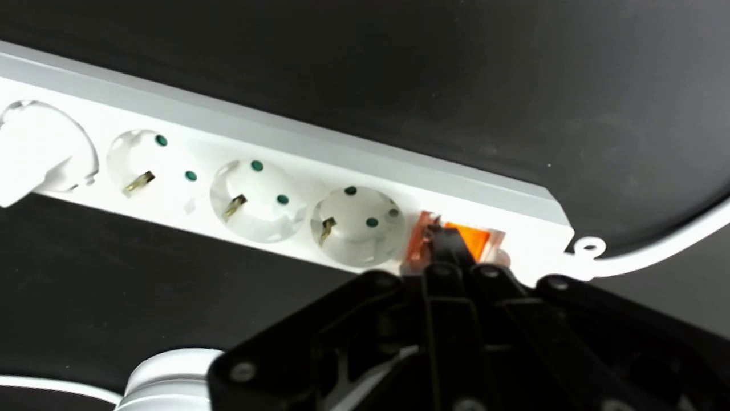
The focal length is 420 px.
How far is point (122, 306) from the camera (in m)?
0.261
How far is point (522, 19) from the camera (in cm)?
16.6
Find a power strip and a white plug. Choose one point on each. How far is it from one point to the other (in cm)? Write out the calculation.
Power strip: pixel (203, 166), depth: about 17.6 cm
White plug: pixel (49, 161), depth: about 15.6 cm
Gap in the image plane: about 5.0 cm
Depth gap = 17.6 - 15.6 = 2.0 cm
Straight-line distance = sqrt(gap in the image plane^2 + depth gap^2) = sqrt(5.0^2 + 2.0^2) = 5.4 cm
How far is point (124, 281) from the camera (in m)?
0.250
